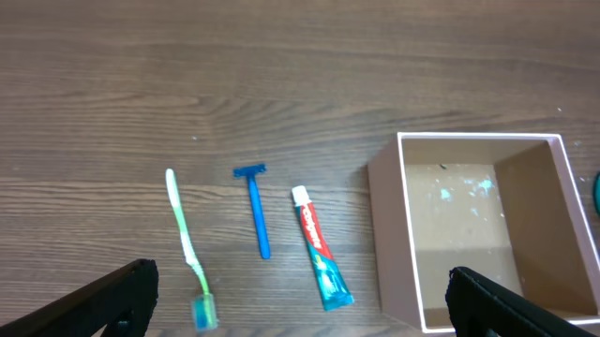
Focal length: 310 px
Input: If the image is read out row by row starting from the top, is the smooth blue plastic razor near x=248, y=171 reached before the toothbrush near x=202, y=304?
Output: yes
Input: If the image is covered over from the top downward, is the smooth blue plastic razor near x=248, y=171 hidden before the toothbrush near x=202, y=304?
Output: yes
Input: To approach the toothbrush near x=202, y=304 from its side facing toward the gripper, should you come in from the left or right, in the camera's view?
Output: right
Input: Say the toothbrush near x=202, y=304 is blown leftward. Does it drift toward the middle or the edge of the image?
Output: the edge
